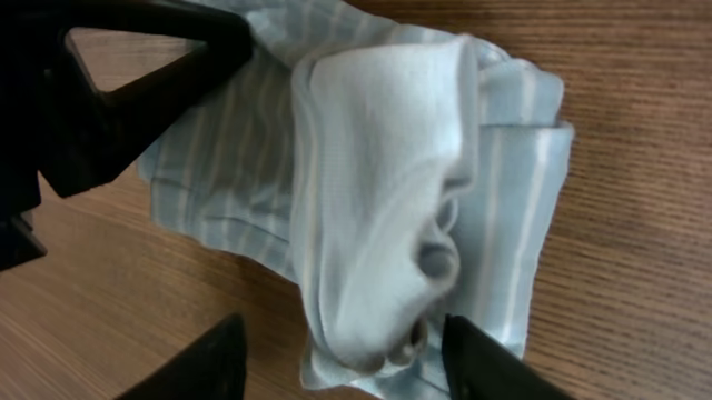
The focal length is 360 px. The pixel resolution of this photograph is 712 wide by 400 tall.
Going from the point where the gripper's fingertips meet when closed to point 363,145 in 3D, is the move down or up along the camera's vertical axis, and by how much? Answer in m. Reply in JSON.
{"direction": "up", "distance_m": 0.049}

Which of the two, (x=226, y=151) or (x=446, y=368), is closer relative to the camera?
(x=446, y=368)

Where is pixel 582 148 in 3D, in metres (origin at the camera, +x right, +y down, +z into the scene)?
(0.067, -0.015, 0.104)

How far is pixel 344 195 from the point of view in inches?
3.75

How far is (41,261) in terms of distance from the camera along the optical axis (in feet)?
0.91

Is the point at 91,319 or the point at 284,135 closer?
the point at 284,135

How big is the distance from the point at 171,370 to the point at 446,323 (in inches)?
2.46

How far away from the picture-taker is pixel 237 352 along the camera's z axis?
8.6cm

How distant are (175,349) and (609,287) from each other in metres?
0.22

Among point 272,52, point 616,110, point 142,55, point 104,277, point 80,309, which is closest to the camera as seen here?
point 616,110

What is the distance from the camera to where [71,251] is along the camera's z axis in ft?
0.83

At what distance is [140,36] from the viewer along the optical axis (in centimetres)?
18.3

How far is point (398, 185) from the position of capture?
0.09 m

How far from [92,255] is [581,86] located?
286 millimetres

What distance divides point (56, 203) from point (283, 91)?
0.22 m

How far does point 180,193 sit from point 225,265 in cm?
4.3

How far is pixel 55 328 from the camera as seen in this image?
28.5 cm

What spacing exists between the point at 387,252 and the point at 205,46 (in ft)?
0.37

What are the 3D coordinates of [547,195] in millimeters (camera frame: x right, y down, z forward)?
(53, -1, 98)

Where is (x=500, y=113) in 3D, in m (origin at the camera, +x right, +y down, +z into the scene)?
(0.039, -0.023, 0.096)

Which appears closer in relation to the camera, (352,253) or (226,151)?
(352,253)

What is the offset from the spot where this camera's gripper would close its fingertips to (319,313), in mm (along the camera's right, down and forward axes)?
(-9, -4, 1)

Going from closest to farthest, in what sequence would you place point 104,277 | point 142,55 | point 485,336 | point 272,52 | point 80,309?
point 485,336 → point 272,52 → point 142,55 → point 104,277 → point 80,309

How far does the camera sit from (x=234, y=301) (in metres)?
0.18

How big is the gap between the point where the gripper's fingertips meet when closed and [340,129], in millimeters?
53

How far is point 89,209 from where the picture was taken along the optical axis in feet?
0.76

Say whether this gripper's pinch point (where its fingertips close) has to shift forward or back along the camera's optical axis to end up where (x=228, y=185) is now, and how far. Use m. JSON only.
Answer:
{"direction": "forward", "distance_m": 0.057}
